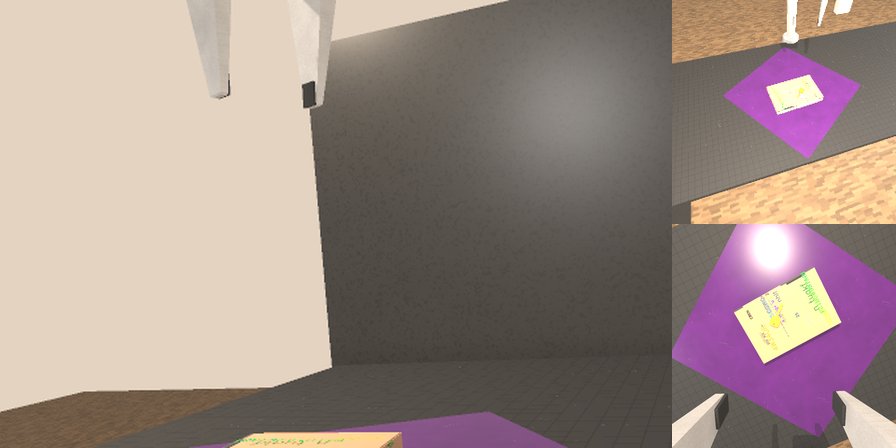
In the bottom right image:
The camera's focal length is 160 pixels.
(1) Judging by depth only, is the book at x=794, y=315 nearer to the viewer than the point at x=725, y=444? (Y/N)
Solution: Y.
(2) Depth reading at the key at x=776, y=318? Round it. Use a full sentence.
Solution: The distance from the camera to the key at x=776, y=318 comes out to 36 cm.
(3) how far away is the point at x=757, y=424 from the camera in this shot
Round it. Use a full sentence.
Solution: The point at x=757, y=424 sits 42 cm from the camera.
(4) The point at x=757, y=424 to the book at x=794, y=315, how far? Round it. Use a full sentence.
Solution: Going straight from the point at x=757, y=424 to the book at x=794, y=315 covers 31 cm.
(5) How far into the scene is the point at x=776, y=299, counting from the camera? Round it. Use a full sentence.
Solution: From where the picture was taken, the point at x=776, y=299 is about 36 cm away.
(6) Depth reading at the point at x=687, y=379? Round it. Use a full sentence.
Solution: The point at x=687, y=379 sits 40 cm from the camera.
